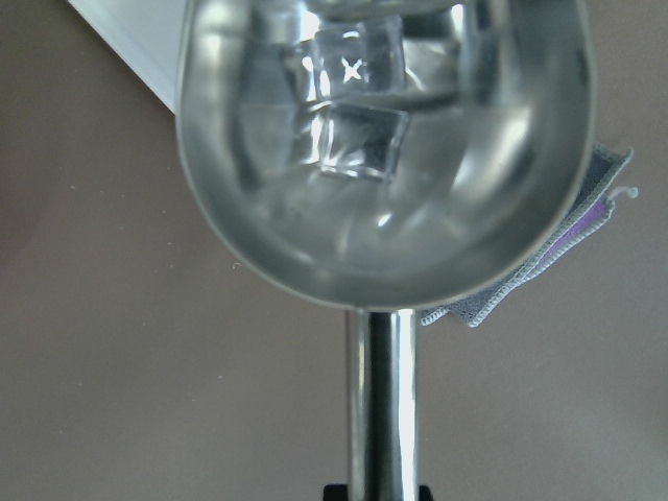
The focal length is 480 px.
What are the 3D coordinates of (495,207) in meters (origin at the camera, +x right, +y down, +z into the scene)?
(0.058, -0.015, 0.175)

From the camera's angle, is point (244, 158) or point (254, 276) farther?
point (254, 276)

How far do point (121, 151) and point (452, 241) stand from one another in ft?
0.674

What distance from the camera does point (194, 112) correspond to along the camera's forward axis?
6.41 inches

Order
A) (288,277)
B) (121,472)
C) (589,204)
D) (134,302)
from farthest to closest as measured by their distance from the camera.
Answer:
(121,472) > (134,302) > (589,204) > (288,277)

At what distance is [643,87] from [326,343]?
234 millimetres

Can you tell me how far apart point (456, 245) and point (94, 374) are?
260 millimetres

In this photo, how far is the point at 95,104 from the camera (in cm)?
27.1

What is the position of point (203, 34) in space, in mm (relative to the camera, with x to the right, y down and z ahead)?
(-44, -72, 162)

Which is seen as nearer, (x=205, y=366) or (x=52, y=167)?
(x=52, y=167)

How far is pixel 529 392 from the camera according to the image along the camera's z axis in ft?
1.024

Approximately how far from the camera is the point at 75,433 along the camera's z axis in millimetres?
323

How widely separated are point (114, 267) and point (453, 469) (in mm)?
257

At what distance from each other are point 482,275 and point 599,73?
0.548ft

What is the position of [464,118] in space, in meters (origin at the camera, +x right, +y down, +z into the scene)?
(0.046, -0.047, 0.173)

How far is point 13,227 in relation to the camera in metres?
0.288

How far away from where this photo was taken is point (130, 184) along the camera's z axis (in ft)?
0.925

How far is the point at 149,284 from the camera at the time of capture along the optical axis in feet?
0.973

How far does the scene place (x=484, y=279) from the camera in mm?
175

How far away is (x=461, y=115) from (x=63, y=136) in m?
0.226

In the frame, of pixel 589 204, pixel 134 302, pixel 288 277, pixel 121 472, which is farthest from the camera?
pixel 121 472

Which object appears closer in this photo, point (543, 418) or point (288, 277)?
point (288, 277)

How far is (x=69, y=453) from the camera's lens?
32.7cm
